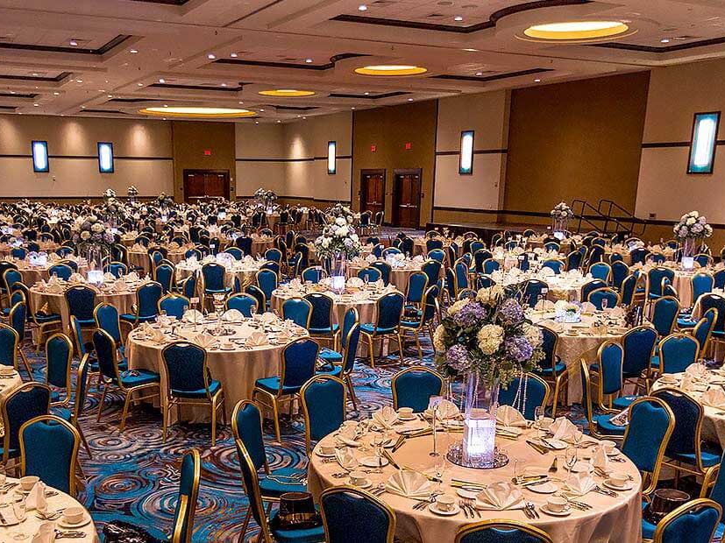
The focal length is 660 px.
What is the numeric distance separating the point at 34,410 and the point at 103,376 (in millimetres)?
2296

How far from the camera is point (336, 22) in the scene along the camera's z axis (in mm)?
10826

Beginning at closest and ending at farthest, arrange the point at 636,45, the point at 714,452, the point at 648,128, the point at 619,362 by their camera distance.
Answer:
the point at 714,452 → the point at 619,362 → the point at 636,45 → the point at 648,128

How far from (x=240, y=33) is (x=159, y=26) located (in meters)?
1.36

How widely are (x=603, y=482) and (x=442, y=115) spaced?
65.5 feet

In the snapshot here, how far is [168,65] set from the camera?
47.2 feet

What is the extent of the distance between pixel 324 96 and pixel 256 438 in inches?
738

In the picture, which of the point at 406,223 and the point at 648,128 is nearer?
the point at 648,128

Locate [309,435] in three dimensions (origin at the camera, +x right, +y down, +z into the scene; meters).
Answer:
(-0.37, 1.11, 4.48)

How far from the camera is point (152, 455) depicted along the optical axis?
5.39 metres

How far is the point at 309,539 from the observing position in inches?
136

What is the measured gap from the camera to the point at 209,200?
1194 inches

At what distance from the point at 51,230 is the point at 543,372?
42.0 ft

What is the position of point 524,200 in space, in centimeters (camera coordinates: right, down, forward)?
(475, -210, 2026)

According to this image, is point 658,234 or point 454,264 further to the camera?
point 658,234

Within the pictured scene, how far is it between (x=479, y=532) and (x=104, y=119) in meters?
29.8

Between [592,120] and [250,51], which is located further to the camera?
[592,120]

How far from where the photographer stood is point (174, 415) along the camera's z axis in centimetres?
606

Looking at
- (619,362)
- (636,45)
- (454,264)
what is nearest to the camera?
(619,362)

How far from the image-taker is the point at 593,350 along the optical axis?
21.9ft

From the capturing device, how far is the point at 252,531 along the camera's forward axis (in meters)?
4.36

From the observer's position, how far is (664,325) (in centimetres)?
803

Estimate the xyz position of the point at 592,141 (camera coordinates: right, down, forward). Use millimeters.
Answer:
(6085, -3486, 18440)
